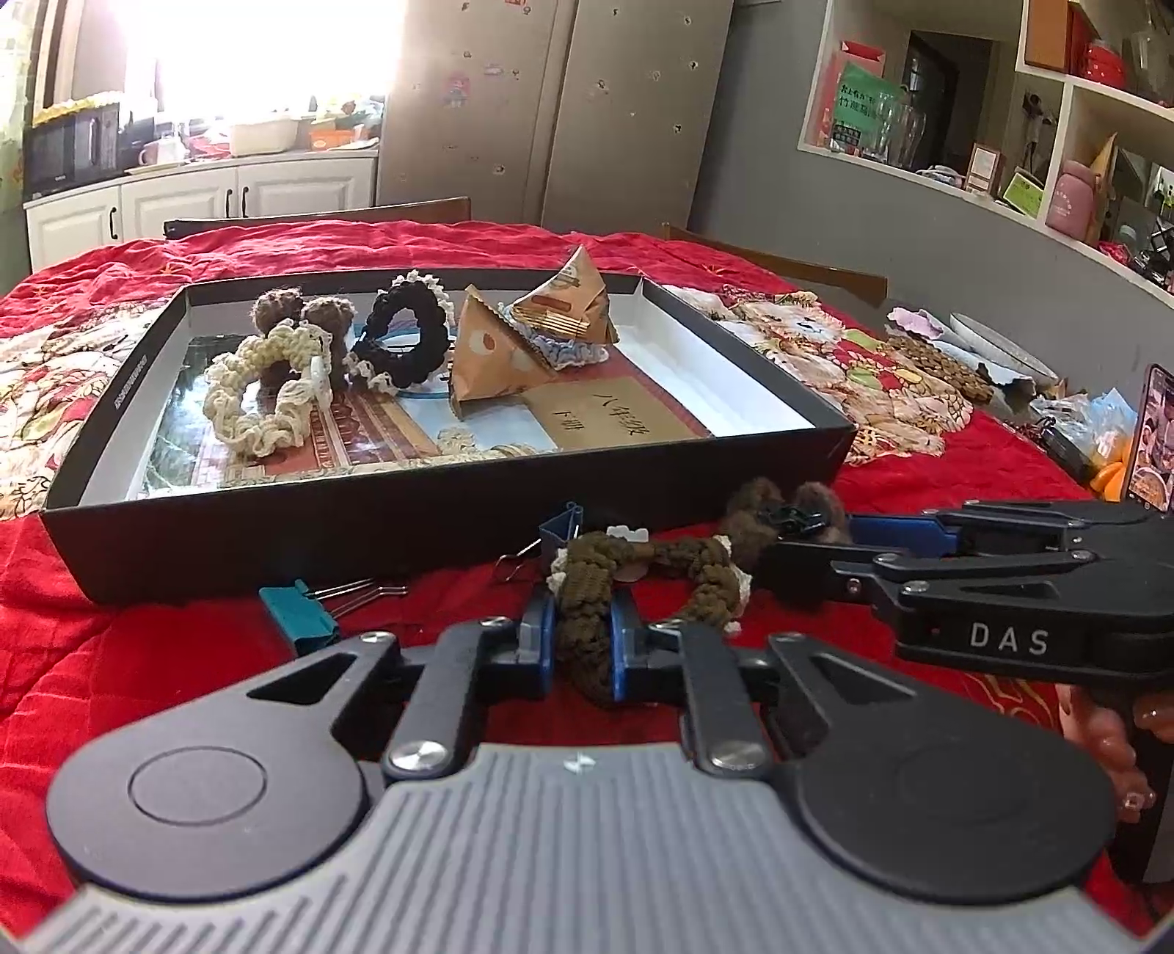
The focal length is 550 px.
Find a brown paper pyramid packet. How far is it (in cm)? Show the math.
Pixel: (495, 362)
Edge pixels: (466, 296), (505, 395)
Size in the image = sqrt((505 - 466)^2 + (395 - 296)^2) = 106 px
True size ≈ 5.0 cm
Depth = focal length * true size / size in the image = 550 * 5.0 / 106 = 25.9 cm
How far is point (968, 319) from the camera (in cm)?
72.9
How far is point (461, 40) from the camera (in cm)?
102.9
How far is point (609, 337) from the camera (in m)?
0.315
